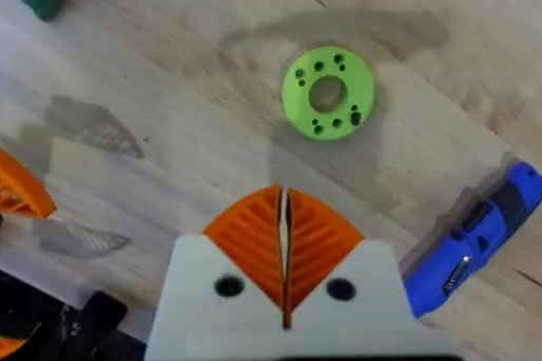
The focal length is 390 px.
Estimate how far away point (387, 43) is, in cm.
37.7
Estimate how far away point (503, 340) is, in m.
0.498
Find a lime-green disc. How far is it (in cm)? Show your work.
Position in the image: (329, 61)
Endpoints: (282, 93), (374, 93)
Size in the image = 374 − 282 = 92 px
Actual size ≈ 8.9 cm
Distance = focal length × actual size / size in the image = 390 × 8.9 / 92 = 37.7 cm
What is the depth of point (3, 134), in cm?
41.4
